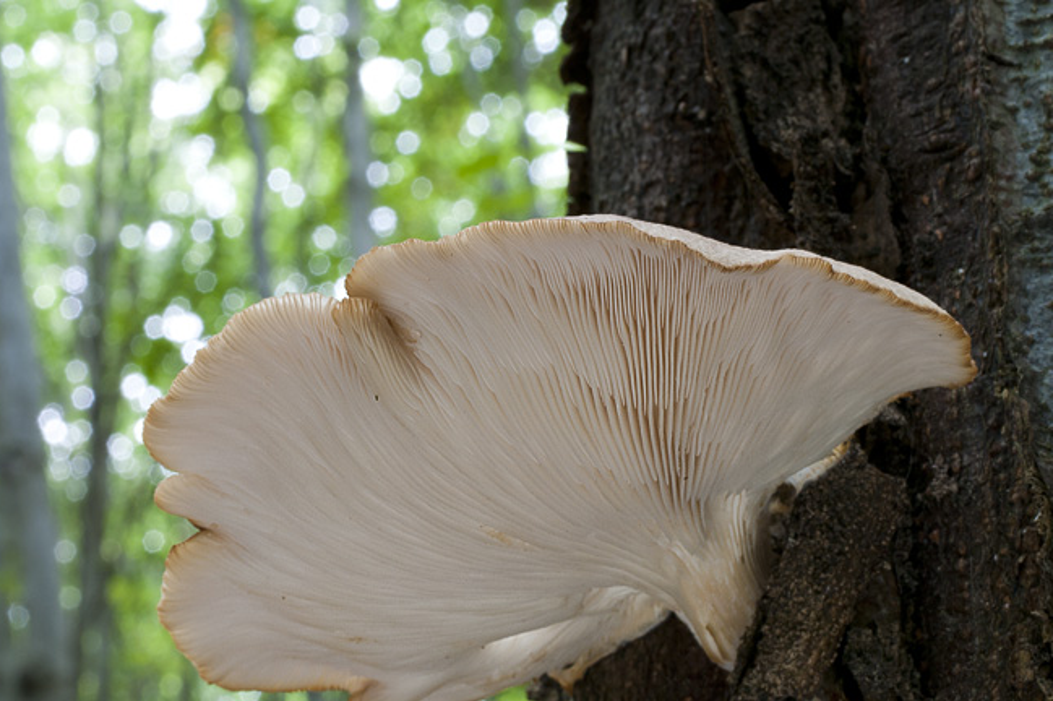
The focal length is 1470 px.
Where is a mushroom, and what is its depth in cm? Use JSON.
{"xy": [515, 456], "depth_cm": 24.1}
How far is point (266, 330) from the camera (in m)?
0.226
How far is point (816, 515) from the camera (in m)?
0.254
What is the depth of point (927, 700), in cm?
24.7
